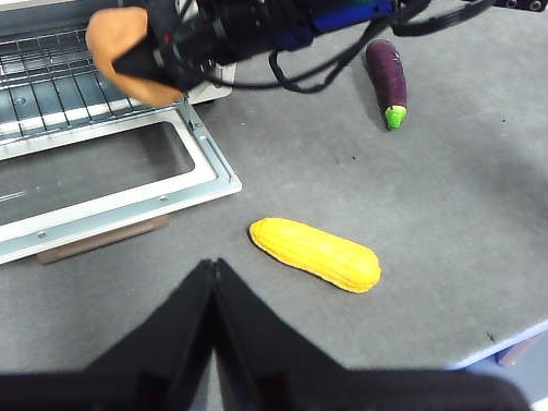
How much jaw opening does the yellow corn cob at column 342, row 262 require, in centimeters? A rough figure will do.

4cm

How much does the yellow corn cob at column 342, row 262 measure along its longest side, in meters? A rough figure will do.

0.14m

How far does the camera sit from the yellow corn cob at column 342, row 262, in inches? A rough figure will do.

19in

